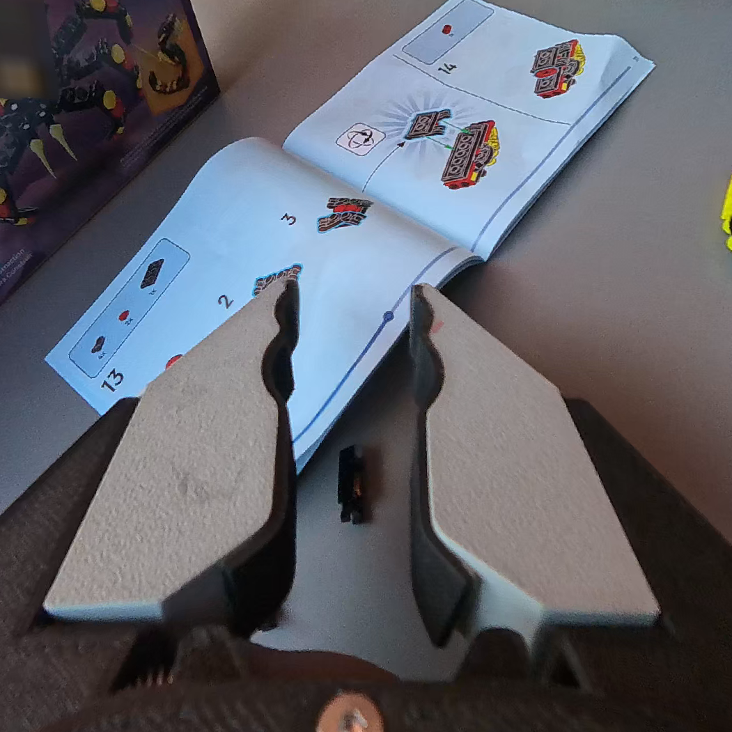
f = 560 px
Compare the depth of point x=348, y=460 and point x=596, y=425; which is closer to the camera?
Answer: point x=596, y=425
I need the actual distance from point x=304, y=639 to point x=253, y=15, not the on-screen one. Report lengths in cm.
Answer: 28.8
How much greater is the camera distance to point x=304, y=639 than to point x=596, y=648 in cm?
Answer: 9.3
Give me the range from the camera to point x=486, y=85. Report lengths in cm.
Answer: 24.3
